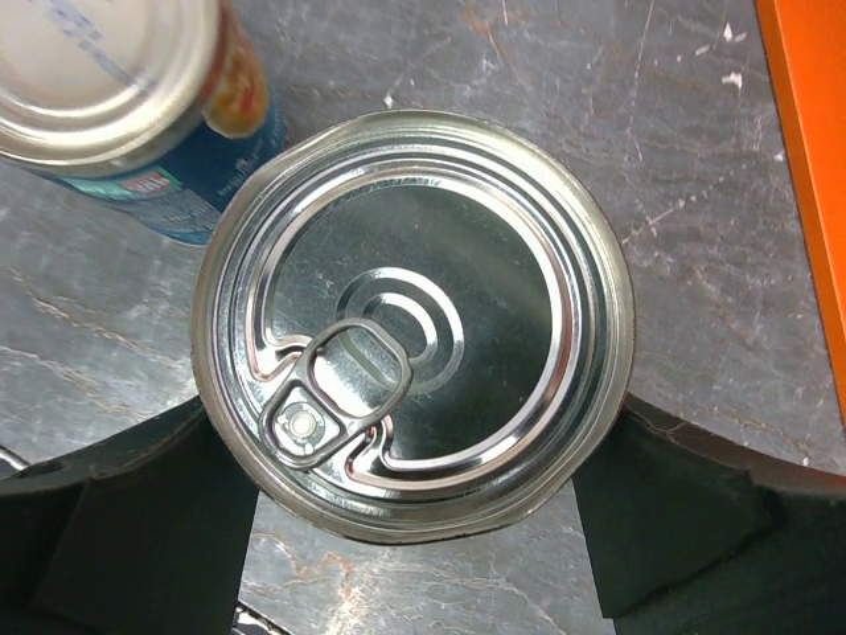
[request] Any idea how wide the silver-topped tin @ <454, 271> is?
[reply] about 8.3 centimetres
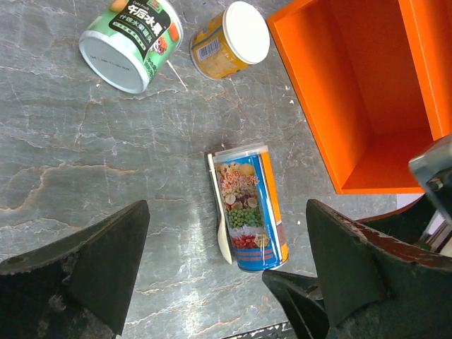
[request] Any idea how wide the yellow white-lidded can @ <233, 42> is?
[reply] about 6.3 centimetres
